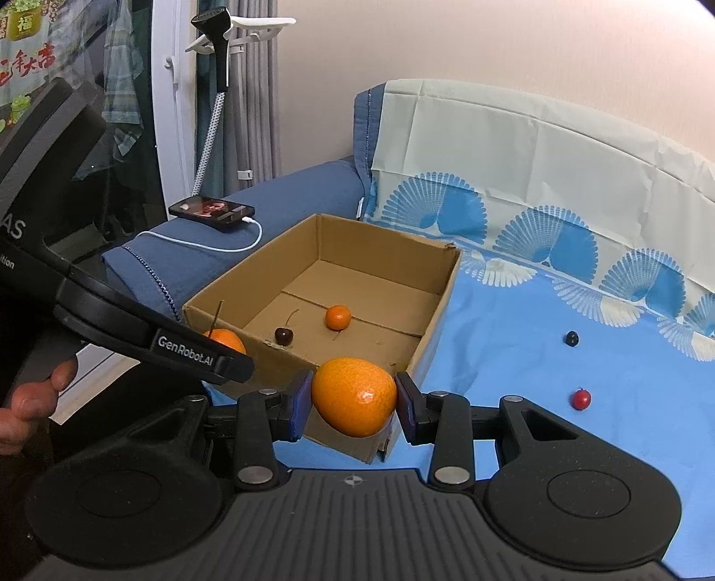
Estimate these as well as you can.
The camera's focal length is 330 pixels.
The garment steamer stand located at [219, 67] appears at a camera distance of 69 centimeters.
Of pixel [331, 212] and pixel [192, 387], the one farther from the camera is pixel [331, 212].
Pixel [331, 212] and the garment steamer stand located at [219, 67] are 54 centimeters apart.
In the real scene, pixel [372, 338] and pixel [107, 237] are separated by 164 centimeters, point to point.
Depth comparison of pixel [548, 302] and pixel [256, 311]: the farther is pixel [548, 302].
Along the camera's viewing axis, pixel [372, 338] is 49 centimeters out.
The range from the camera to pixel [107, 237] is 139 centimeters.
